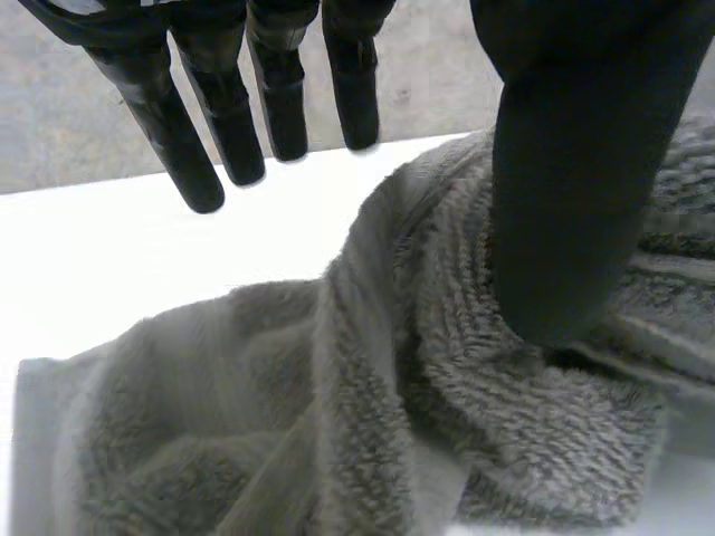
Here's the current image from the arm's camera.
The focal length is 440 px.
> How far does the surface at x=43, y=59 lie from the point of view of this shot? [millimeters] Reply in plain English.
The surface at x=43, y=59 appears at a camera distance of 535 mm.
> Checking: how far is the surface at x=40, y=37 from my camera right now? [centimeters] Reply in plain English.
The camera sees the surface at x=40, y=37 at a depth of 52.6 cm.
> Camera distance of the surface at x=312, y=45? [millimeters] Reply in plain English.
In this image, the depth of the surface at x=312, y=45 is roughly 640 mm.
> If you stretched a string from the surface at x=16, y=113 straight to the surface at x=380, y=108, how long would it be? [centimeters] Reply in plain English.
The distance of the surface at x=16, y=113 from the surface at x=380, y=108 is about 49.9 cm.
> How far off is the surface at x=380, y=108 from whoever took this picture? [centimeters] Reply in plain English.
Along the camera's viewing axis, the surface at x=380, y=108 is 71.4 cm out.
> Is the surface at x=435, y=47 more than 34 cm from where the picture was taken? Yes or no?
yes
